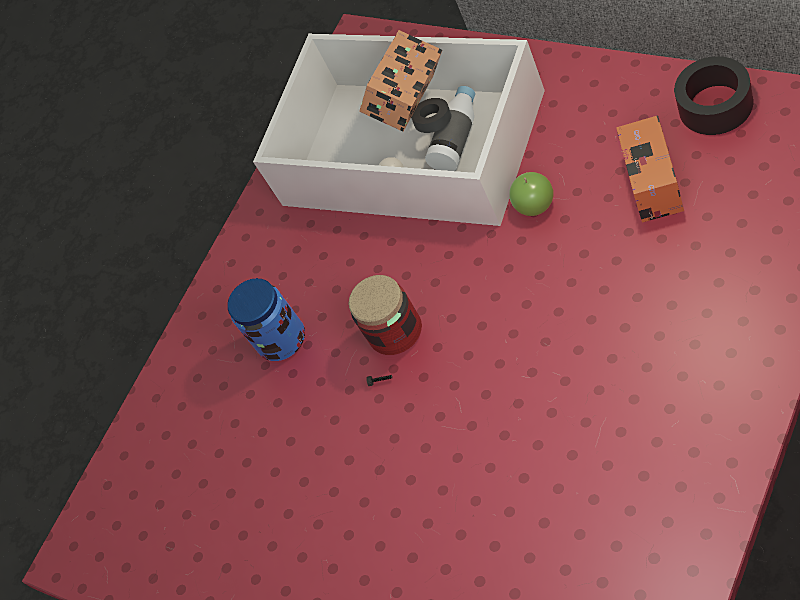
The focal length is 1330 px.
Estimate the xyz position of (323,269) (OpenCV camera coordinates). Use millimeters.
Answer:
(-119, -47, 2065)

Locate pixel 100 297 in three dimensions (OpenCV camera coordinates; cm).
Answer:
(-70.0, -0.6, 310.3)

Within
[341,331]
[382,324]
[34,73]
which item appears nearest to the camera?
[382,324]

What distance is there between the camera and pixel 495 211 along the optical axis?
1976 mm

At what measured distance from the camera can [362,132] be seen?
7.166 ft

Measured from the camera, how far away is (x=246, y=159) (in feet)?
10.452

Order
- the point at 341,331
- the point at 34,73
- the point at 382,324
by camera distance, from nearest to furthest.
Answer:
the point at 382,324, the point at 341,331, the point at 34,73

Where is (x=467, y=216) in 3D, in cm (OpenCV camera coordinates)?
(10.2, -12.6, 200.6)

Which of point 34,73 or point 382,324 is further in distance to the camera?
point 34,73

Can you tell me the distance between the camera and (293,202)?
2.139m

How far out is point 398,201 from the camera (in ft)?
6.665

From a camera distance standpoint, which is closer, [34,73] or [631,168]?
[631,168]

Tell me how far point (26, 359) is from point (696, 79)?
1.765 meters

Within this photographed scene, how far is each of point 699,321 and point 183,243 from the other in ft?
5.239

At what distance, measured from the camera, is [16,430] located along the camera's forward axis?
9.759 feet

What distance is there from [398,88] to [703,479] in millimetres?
742

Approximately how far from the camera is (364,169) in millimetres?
1983

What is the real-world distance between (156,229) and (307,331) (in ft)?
4.093

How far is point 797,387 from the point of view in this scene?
171.6cm

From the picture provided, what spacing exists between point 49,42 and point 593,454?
243.4cm

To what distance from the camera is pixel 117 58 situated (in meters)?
3.529

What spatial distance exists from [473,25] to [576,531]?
4.498 feet
